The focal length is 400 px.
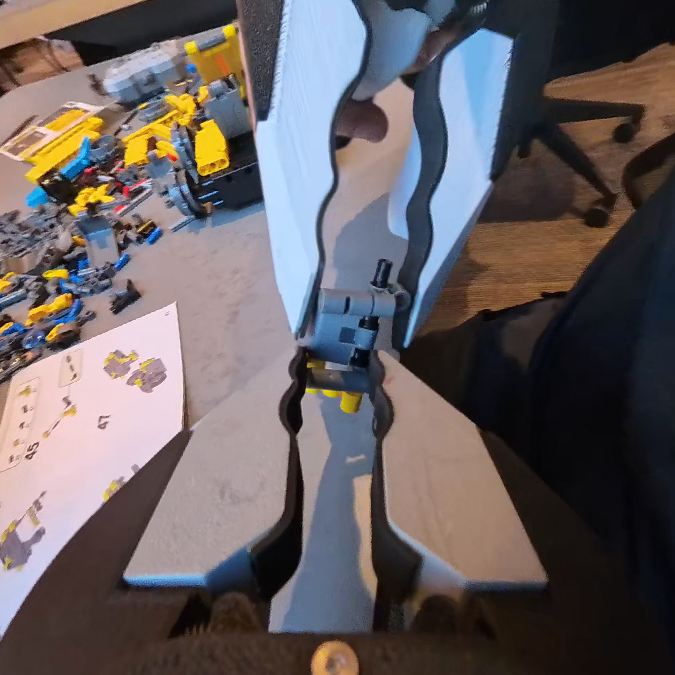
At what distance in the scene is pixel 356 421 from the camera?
18.9 cm

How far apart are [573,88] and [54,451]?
6.288 ft

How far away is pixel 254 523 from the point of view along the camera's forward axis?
0.068m

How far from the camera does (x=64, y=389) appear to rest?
25.5cm

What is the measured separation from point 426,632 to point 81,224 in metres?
0.378

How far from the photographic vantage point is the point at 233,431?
0.302 feet

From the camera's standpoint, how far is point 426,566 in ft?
0.203

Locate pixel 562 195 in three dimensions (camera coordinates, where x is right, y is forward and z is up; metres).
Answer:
(0.668, 1.241, 0.408)

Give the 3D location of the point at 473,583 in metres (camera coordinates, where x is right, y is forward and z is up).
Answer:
(0.022, 0.058, -0.039)

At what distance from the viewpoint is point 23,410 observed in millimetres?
252

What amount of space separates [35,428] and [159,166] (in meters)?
0.268

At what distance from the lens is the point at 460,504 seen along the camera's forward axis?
2.84 inches

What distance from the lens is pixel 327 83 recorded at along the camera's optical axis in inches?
5.02

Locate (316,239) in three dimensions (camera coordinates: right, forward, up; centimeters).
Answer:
(-0.7, 13.2, 3.0)

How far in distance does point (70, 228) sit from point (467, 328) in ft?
1.193

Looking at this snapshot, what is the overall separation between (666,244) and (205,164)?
0.282 metres

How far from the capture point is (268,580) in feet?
0.220
